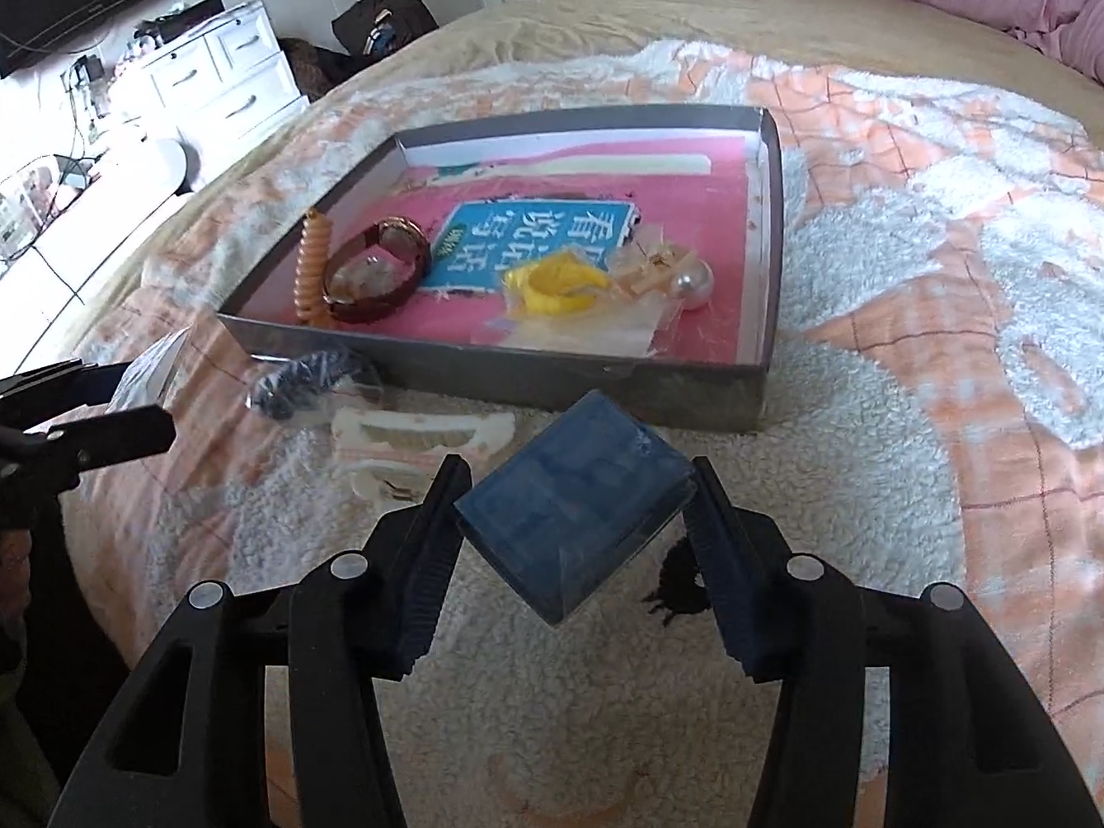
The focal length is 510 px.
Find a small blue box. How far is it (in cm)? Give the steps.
Position in the image: (588, 491)
Edge pixels: (528, 444), (630, 557)
Apparent size = √((630 - 528)² + (557 - 444)²) = 152 px
Physical size ≈ 3.1 cm
Depth = focal length · physical size / apparent size = 510 · 3.1 / 152 = 10.4 cm
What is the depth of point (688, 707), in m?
0.11
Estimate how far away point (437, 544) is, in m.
0.09
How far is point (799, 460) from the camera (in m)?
0.17
